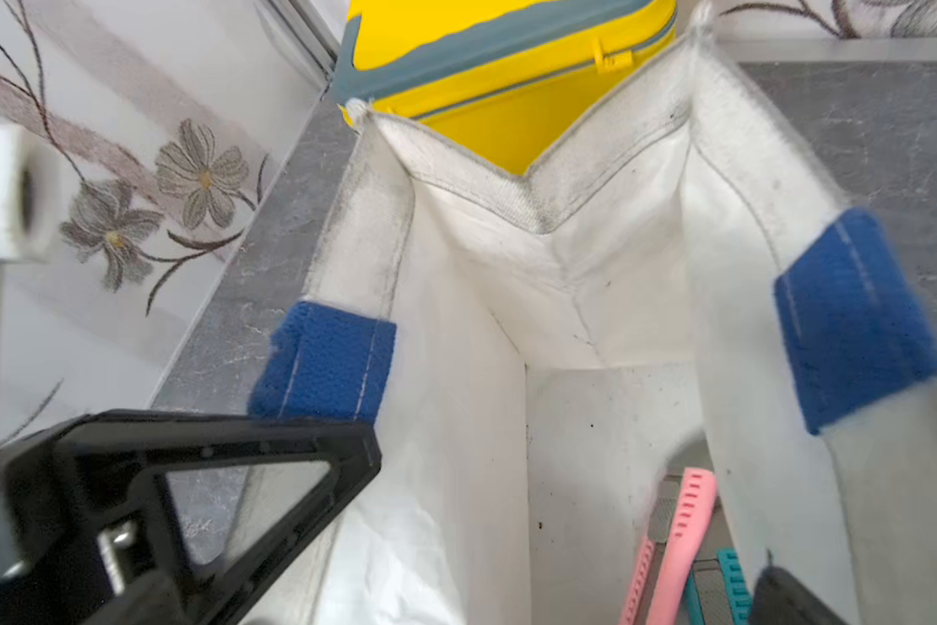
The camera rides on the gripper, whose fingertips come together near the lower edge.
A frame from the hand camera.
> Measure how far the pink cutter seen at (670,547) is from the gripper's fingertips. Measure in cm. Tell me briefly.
roughly 24.0cm
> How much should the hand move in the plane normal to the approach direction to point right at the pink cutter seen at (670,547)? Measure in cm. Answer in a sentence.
The gripper should go 11.0cm right and 15.6cm down.
